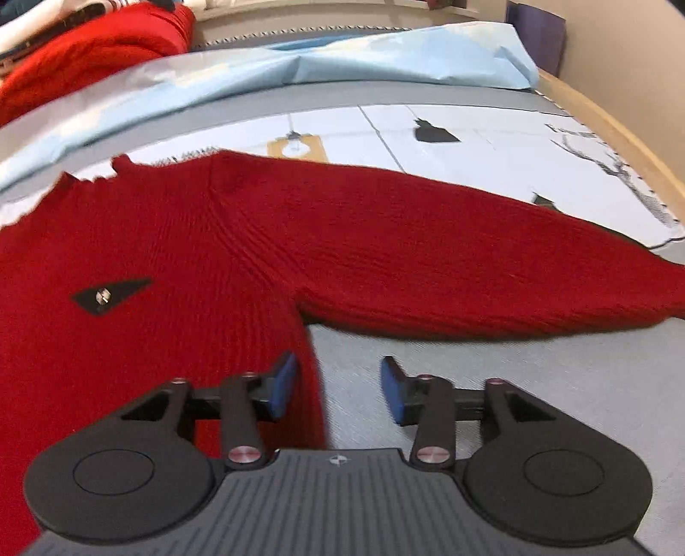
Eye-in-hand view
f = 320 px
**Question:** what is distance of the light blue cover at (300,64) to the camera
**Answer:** The distance from the camera to the light blue cover at (300,64) is 0.442m.

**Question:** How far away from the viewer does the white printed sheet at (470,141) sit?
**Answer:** Looking through the camera, the white printed sheet at (470,141) is about 0.339m away.

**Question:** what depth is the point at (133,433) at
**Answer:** Seen from the camera, the point at (133,433) lies at a depth of 0.056m.

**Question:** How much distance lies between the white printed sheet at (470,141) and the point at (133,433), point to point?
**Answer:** From the white printed sheet at (470,141) to the point at (133,433) it is 0.408m.

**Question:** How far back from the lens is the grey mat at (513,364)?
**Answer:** The grey mat at (513,364) has a depth from the camera of 0.174m.

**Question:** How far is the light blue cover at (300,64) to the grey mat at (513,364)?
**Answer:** The distance from the light blue cover at (300,64) to the grey mat at (513,364) is 0.530m.

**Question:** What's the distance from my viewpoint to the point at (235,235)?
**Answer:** From the viewpoint of this photo, the point at (235,235) is 0.226m away.

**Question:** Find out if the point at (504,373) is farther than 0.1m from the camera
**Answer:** Yes

